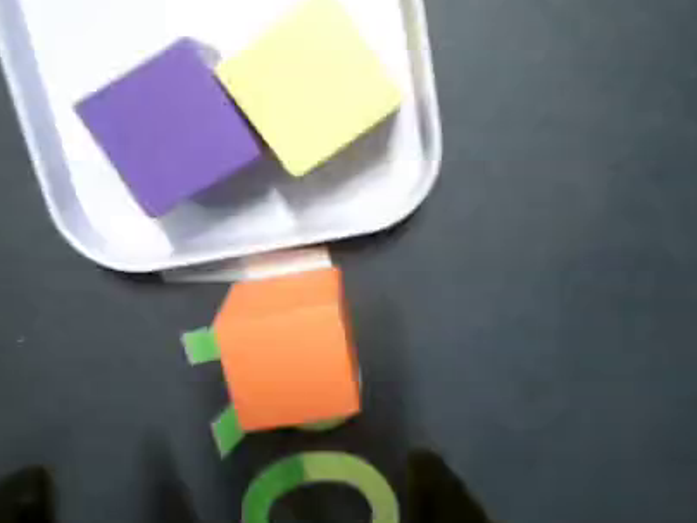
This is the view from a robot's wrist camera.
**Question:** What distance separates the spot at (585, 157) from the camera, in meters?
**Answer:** 0.204

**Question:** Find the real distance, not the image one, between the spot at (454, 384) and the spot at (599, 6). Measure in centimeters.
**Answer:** 13.7

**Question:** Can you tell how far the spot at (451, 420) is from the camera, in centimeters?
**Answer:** 22.3

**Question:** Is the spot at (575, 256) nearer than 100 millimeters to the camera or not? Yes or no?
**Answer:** no

